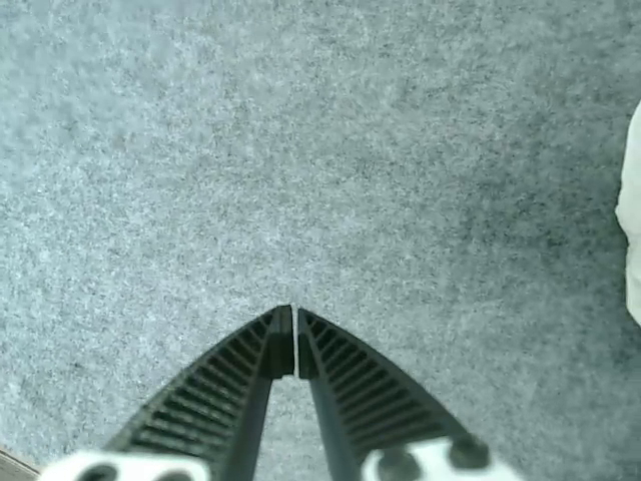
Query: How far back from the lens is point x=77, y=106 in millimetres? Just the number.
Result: 313
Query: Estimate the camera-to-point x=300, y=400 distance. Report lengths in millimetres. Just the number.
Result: 267
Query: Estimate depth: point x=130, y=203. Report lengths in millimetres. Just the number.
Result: 301
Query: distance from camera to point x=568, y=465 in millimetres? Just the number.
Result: 231
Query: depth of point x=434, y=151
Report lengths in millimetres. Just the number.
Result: 254
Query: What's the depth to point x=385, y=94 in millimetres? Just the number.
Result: 262
